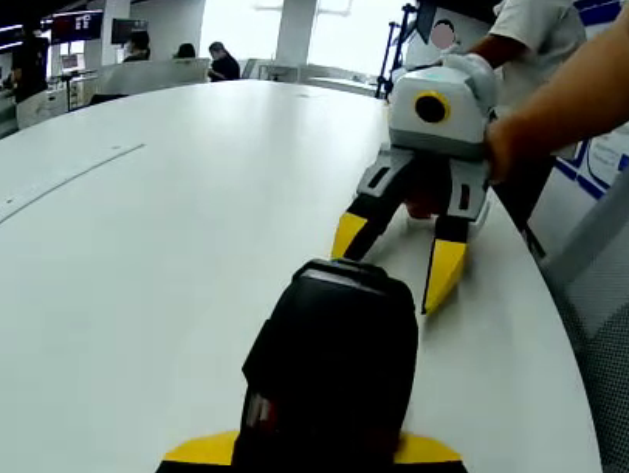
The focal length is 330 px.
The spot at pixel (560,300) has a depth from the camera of 10.8 inches.
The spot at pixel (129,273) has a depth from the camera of 8.0 inches.
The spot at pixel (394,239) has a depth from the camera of 11.7 inches.
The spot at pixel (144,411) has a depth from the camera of 4.8 inches.
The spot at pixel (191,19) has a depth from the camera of 197.5 inches.
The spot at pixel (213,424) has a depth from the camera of 4.9 inches.
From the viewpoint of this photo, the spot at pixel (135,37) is 92.5 inches away.
